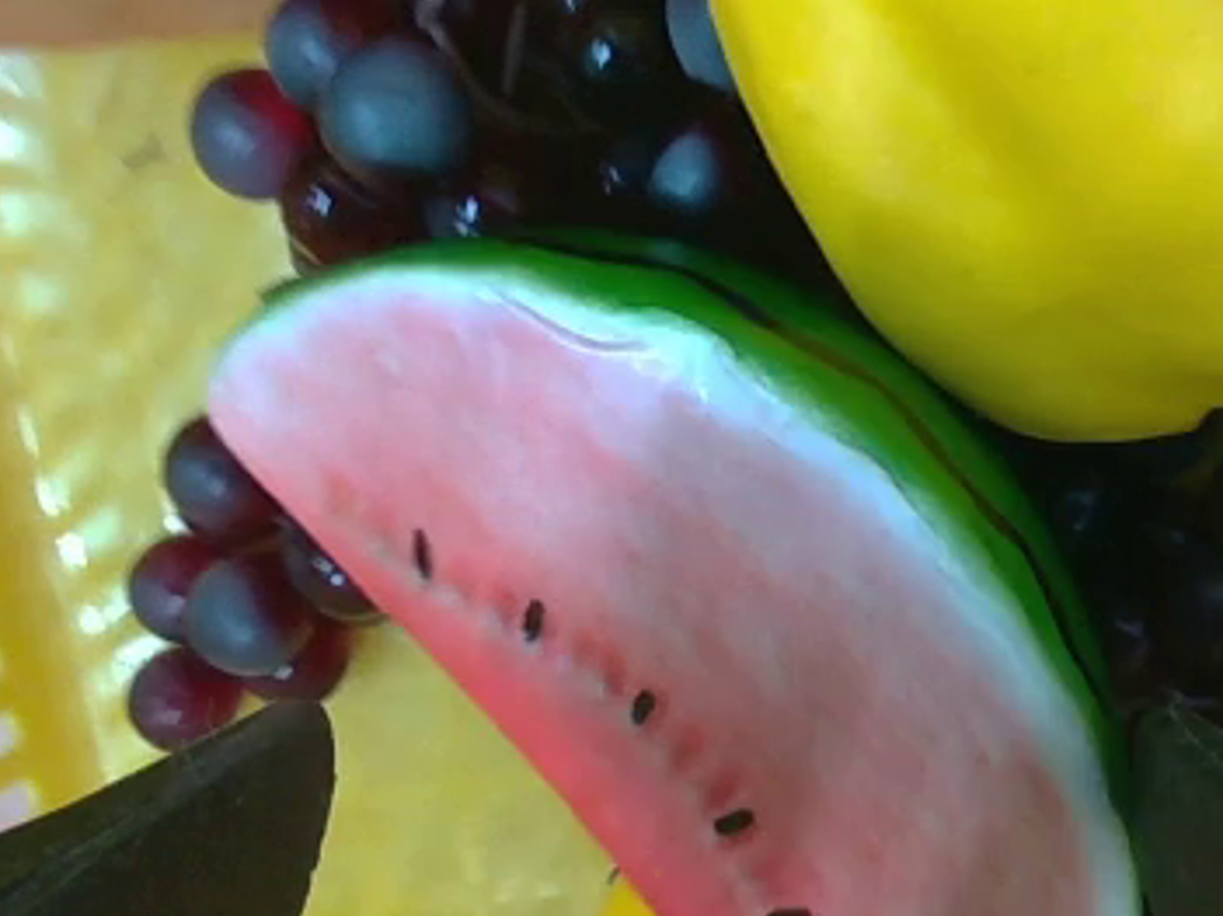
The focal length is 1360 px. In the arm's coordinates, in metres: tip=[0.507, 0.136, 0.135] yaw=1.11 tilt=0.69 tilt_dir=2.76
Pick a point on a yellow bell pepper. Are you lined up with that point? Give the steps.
Yellow bell pepper: at (1099, 15)
Where the gripper would land if lowered vertically: (736, 708)
Gap right in the picture ≈ 0.036 m
Gap up in the picture ≈ 0.074 m
Picture right, in the arm's axes = (cos(yaw), sin(yaw)) = (cos(1.11), sin(1.11)) = (0.445, 0.896)
Picture up, in the arm's axes = (-sin(yaw), cos(yaw)) = (-0.896, 0.445)
Move = gap right × picture right + gap up × picture up = 0.036 × (0.445, 0.896) + 0.074 × (-0.896, 0.445) = (-0.050, 0.065) m
New position = tip + move = (0.507, 0.136) + (-0.050, 0.065) = (0.457, 0.201) m
Length of the move = √((-0.050)² + 0.065²) = 0.082 m
Lined up (within 0.02 m)? 0.082 ≥ 0.02, so no
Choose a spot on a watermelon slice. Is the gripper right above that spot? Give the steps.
Watermelon slice: at (698, 538)
Where the gripper would land if lowered vertically: (736, 708)
Gap right in the picture ≈ -0.004 m
Gap up in the picture ≈ 0.021 m
Picture right, in the arm's axes = (cos(yaw), sin(yaw)) = (cos(1.11), sin(1.11)) = (0.445, 0.896)
Picture up, in the arm's axes = (-sin(yaw), cos(yaw)) = (-0.896, 0.445)
Move = gap right × picture right + gap up × picture up = -0.004 × (0.445, 0.896) + 0.021 × (-0.896, 0.445) = (-0.021, 0.006) m
New position = tip + move = (0.507, 0.136) + (-0.021, 0.006) = (0.486, 0.142) m
Length of the move = √((-0.021)² + 0.006²) = 0.022 m
Lined up (within 0.02 m)? 0.022 ≥ 0.02, so no
